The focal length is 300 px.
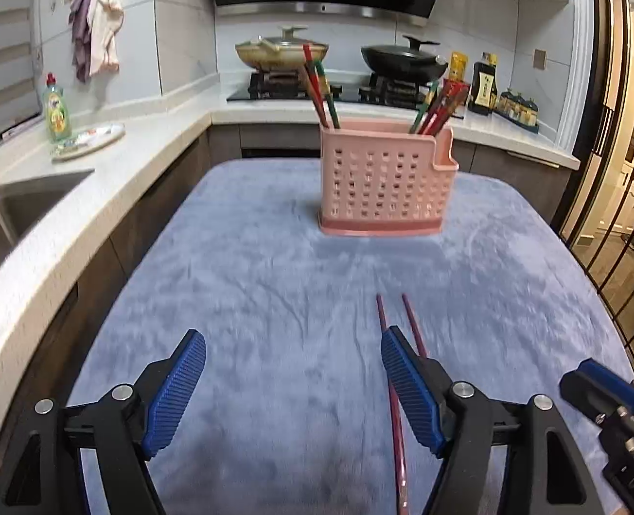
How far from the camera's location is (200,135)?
26.62 inches

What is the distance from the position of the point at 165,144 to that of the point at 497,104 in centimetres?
146.6

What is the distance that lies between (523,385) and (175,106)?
100.6 centimetres

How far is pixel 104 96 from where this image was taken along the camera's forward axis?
0.638 metres

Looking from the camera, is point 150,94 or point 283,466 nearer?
point 283,466

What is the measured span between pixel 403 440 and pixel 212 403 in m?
0.161

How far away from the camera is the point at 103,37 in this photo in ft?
1.585

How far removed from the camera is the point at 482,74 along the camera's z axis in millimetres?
877

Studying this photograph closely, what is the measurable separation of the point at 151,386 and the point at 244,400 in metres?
0.175

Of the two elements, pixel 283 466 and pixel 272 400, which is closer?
pixel 283 466

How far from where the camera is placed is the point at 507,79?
110.2cm

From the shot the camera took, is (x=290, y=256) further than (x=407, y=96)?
No

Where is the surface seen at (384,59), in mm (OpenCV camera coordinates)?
(240, -652, 818)

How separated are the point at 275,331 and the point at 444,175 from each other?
288 mm

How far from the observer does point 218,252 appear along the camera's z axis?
1.214 ft

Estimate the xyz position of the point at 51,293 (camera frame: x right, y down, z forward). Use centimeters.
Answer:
(-28.1, 4.1, 22.3)

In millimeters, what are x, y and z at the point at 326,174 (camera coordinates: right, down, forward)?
(13, -103, 359)

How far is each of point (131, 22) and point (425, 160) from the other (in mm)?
839

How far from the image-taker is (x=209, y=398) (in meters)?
0.225

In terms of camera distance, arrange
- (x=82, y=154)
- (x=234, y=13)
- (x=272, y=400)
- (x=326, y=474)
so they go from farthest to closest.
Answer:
(x=234, y=13) > (x=82, y=154) > (x=272, y=400) > (x=326, y=474)

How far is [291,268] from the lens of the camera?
0.353 metres

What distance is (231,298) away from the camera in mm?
313

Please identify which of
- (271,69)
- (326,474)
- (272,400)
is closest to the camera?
(326,474)
